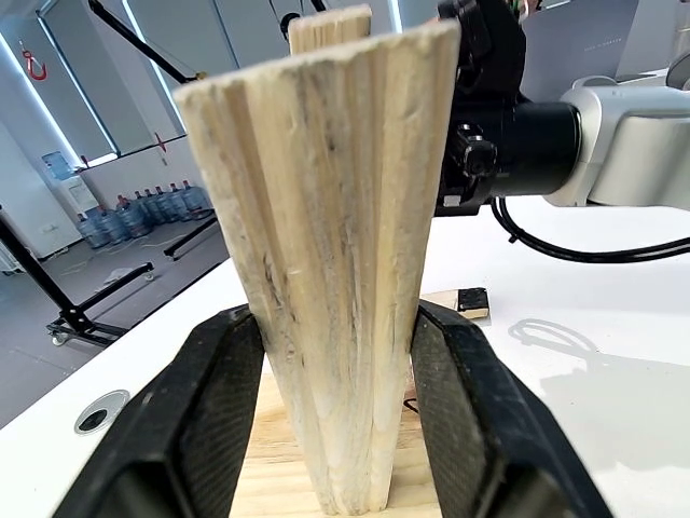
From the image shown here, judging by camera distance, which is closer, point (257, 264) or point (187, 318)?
point (257, 264)

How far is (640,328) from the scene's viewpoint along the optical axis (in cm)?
25.5

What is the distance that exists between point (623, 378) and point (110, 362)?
1.624ft

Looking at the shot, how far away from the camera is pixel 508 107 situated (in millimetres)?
159

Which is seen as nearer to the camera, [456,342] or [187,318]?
[456,342]

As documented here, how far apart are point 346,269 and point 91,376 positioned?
0.43 metres

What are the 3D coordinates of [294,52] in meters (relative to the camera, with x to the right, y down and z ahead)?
(-0.011, -0.050, 0.071)

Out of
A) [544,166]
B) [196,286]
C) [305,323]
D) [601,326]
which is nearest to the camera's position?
[305,323]

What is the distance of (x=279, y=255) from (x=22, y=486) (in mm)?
369

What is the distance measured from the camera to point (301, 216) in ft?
0.23

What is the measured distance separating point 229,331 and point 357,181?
0.04 metres

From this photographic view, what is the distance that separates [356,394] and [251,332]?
0.136 feet

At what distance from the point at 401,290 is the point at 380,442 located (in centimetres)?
7.6

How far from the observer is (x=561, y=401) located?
0.22 metres

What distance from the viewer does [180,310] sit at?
447 mm

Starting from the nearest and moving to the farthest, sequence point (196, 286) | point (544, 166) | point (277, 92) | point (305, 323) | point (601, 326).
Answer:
point (277, 92) < point (305, 323) < point (544, 166) < point (601, 326) < point (196, 286)

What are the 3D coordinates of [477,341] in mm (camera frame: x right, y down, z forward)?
(27, 12, 68)

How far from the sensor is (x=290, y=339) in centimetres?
8.5

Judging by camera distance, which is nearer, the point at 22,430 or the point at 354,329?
the point at 354,329

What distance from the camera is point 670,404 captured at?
8.05 inches

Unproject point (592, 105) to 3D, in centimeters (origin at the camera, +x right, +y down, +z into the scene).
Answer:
(12.2, -8.7, 16.2)

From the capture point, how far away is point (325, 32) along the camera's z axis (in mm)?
69

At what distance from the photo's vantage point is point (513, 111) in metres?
0.16
